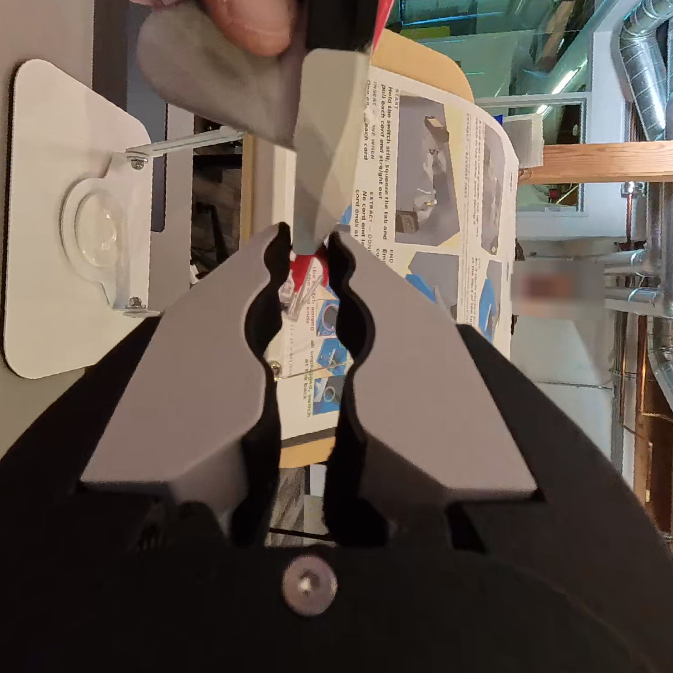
which one closer to camera, the surface at (285, 255) or the surface at (204, 209)? the surface at (285, 255)
What's the depth to the surface at (552, 164)? I need it in millimetres. around 2423 millimetres
How far from the camera would you say the surface at (345, 287) is? I need it in millimetres. around 105 millimetres
The surface at (352, 579): less than 30 millimetres from camera? Write 1 for yes and 0 for no. 0
Estimate depth: the surface at (316, 632). I need it in millimetres. around 51 millimetres
Tell me the distance from the camera to the surface at (200, 407). I need it in millimetres. around 76 millimetres
